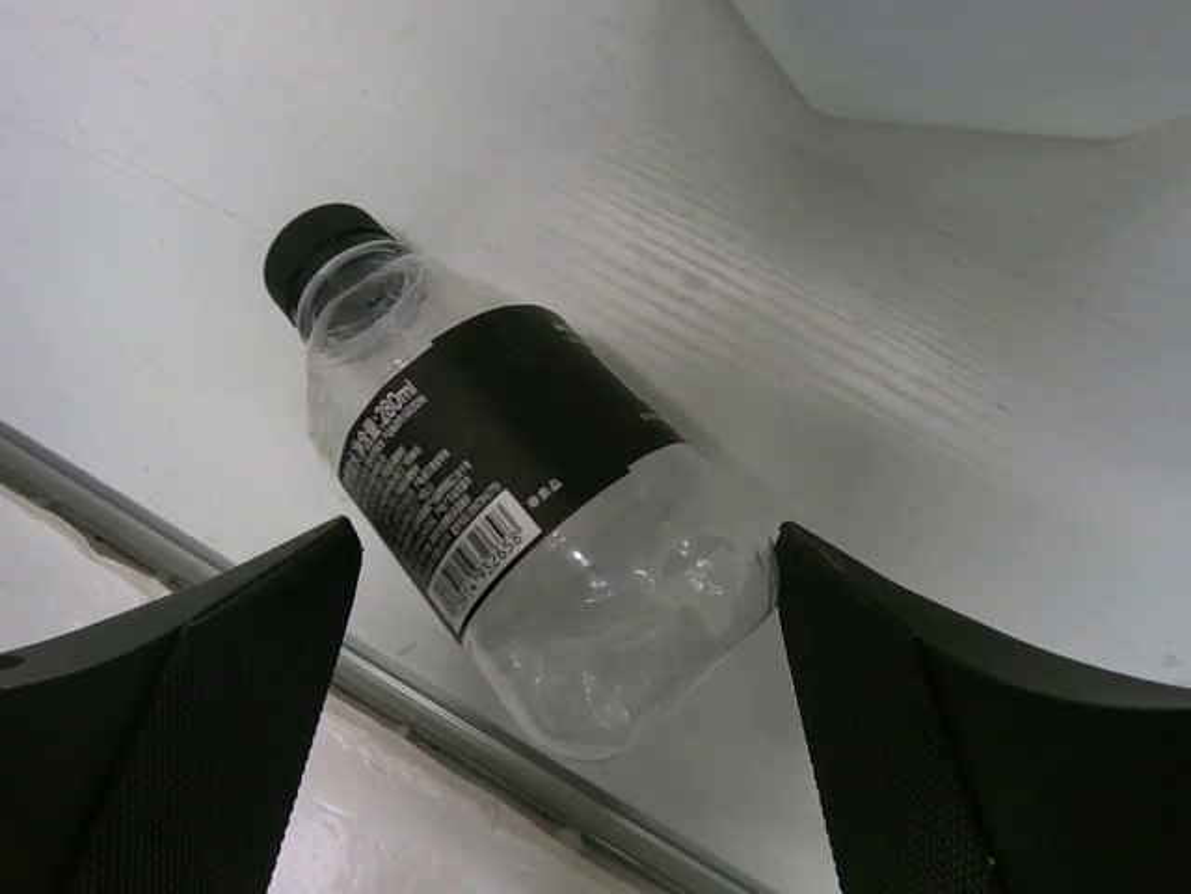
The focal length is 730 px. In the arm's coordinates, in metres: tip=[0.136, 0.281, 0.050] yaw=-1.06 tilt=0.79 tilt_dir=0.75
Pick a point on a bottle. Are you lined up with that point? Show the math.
Bottle: pixel (572, 541)
Where the gripper would land, going straight down: (565, 539)
Offset right in the image ≈ 0.008 m
Offset up in the image ≈ 0.006 m
Image right, in the arm's axes = (cos(yaw), sin(yaw)) = (cos(-1.06), sin(-1.06)) = (0.489, -0.872)
Image up, in the arm's axes = (-sin(yaw), cos(yaw)) = (0.872, 0.489)
Move = offset right · image right + offset up · image up = 0.008 · (0.489, -0.872) + 0.006 · (0.872, 0.489) = (0.009, -0.004) m
Target = tip + move = (0.136, 0.281) + (0.009, -0.004) = (0.145, 0.277) m
Length of the move = √(0.009² + (-0.004)²) = 0.010 m
Lined up (within 0.02 m)? 0.010 < 0.02, so yes
